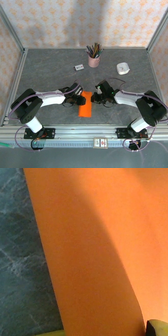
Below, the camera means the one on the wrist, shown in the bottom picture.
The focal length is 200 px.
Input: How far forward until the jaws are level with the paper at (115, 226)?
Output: approximately 0.9 centimetres
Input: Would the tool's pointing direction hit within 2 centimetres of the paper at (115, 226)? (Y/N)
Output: N
